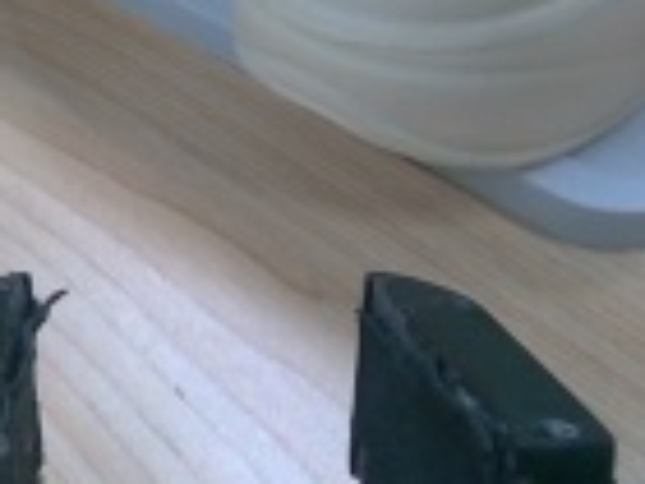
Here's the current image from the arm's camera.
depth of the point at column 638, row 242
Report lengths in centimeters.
Close to 20.5 cm.
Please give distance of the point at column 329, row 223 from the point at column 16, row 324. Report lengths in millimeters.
That's roughly 128 mm.
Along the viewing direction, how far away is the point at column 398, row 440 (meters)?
Approximately 0.097 m.
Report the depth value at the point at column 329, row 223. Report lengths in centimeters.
Roughly 21.6 cm.
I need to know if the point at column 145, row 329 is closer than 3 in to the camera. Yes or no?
No.
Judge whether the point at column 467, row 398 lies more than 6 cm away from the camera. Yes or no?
Yes.
